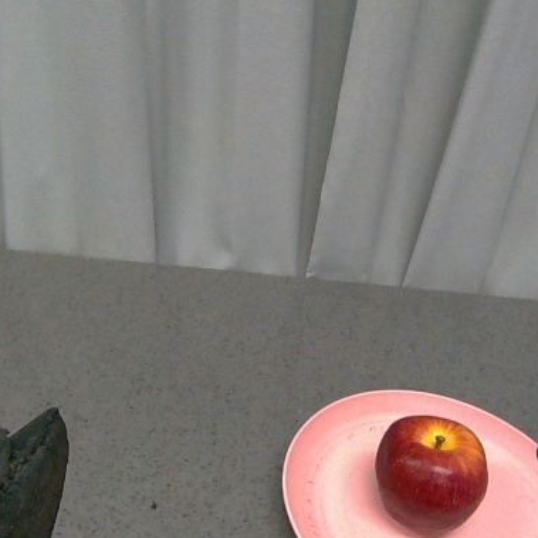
Estimate the distance between the camera and the apple. No need to be exact.
0.38 m

How wide should I open the fingers to get around the apple? No need to be exact.
0.07 m

